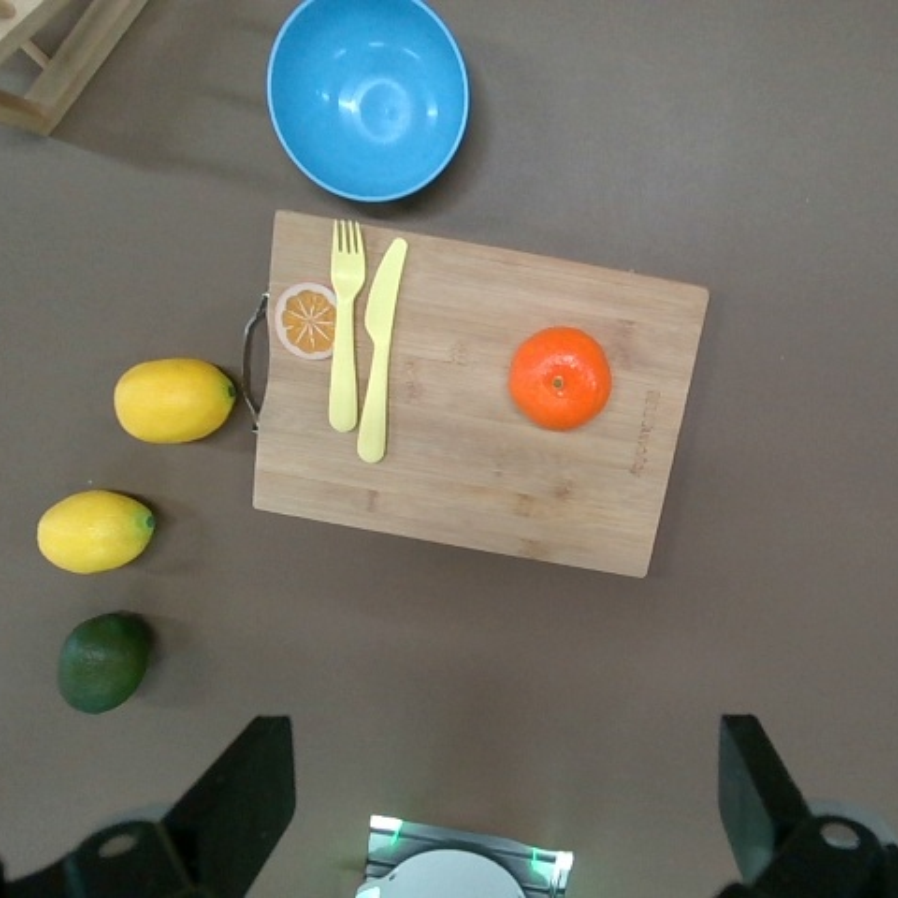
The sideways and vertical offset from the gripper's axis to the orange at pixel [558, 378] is 0.013 m to the right and 0.086 m up.
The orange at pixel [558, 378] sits 0.364 m from the gripper's fingertips.
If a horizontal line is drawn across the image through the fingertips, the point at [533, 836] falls below it.
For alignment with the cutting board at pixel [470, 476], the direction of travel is left.
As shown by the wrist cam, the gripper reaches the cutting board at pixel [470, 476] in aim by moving up.
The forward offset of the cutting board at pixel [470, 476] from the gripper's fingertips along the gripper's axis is 0.420 m.
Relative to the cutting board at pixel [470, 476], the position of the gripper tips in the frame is lower.
